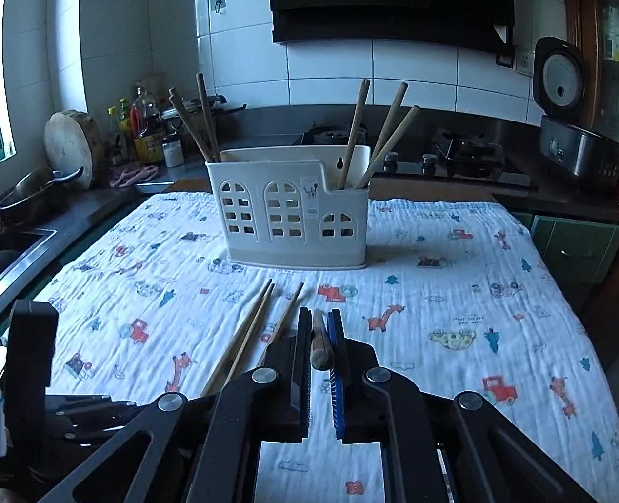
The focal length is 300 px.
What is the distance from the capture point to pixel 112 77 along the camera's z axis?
0.862 meters

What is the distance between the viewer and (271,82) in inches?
42.03

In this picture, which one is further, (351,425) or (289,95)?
(289,95)

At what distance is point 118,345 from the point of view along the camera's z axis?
0.921 feet

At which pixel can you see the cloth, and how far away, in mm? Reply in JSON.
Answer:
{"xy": [463, 301], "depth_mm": 317}

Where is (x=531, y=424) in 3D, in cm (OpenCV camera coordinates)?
(19.1, 15.2, 17.4)

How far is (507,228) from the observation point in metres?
0.447

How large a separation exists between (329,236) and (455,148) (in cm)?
66.5

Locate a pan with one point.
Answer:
(31, 196)

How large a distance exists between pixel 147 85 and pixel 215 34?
0.371m

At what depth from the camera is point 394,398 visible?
70 mm

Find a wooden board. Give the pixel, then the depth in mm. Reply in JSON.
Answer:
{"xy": [72, 145], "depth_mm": 711}

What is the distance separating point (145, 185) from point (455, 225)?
831mm

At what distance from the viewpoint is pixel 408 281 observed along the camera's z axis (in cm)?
35.5

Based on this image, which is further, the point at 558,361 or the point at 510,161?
the point at 510,161

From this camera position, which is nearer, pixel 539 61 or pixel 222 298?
pixel 222 298

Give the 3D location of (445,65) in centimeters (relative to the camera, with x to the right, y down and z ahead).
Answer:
(51.1, -70.1, 89.1)

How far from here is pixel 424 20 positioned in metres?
0.771

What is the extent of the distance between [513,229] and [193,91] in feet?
4.285

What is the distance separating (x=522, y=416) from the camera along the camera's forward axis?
18.4 cm

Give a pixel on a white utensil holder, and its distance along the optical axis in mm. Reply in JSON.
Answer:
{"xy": [294, 209], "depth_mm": 346}
